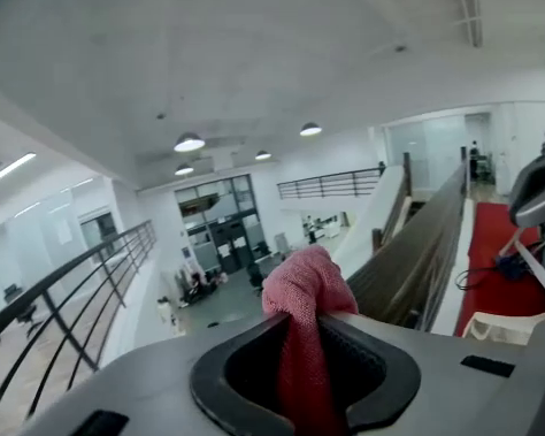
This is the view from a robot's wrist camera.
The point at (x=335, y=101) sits 4402 millimeters from the camera.
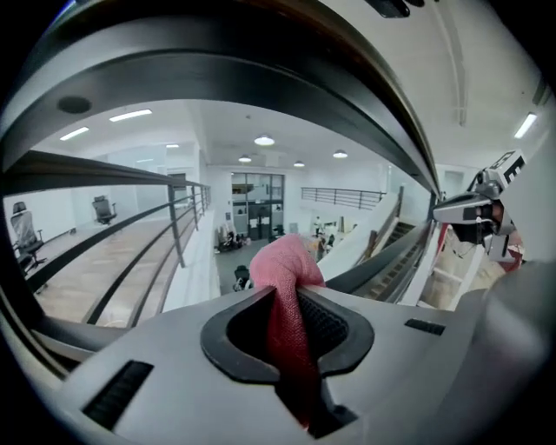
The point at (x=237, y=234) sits 8054 millimeters from the camera.
